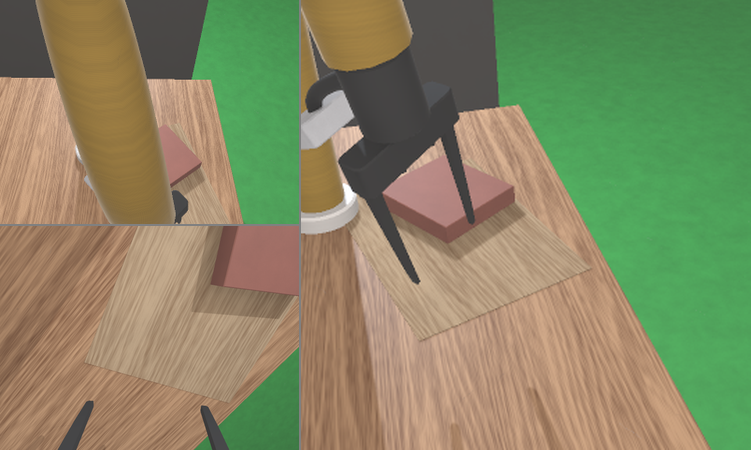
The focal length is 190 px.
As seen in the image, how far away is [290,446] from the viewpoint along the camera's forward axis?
1.66m

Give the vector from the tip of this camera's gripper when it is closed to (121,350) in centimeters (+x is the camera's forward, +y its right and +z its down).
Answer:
(6.3, -2.8, -3.6)

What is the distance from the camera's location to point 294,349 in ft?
0.85

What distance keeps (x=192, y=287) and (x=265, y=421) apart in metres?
1.66

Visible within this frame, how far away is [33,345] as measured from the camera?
18.0cm

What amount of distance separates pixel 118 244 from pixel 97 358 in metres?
0.11

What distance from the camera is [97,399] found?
21.6 centimetres

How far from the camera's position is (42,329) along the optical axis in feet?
0.58

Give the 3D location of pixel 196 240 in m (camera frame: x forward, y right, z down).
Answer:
(0.179, 0.044, -0.092)

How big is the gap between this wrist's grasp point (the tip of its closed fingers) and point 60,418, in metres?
0.13

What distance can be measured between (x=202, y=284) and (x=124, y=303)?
82 millimetres

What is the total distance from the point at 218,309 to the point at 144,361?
0.10 metres

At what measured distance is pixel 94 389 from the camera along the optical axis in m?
0.21

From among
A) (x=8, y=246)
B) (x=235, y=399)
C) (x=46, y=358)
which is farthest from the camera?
(x=235, y=399)

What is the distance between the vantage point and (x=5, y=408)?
19.5cm

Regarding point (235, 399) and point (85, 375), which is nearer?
point (85, 375)

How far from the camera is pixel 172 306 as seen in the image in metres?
0.20

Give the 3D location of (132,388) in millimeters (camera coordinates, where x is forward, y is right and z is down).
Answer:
(222, -20, 58)

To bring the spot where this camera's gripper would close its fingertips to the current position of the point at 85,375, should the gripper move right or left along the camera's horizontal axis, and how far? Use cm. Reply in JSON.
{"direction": "left", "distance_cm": 6.6}

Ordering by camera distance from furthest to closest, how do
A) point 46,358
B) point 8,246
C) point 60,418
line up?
point 60,418 → point 46,358 → point 8,246

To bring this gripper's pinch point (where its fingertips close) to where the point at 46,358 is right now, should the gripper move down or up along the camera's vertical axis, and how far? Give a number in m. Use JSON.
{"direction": "up", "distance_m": 0.029}

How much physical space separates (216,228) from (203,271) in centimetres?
4.0

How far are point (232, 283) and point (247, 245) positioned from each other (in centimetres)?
3.3

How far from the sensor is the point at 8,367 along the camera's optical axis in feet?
0.60

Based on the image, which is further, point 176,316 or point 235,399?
point 235,399

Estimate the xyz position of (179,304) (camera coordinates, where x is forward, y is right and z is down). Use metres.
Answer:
(0.197, 0.031, -0.035)
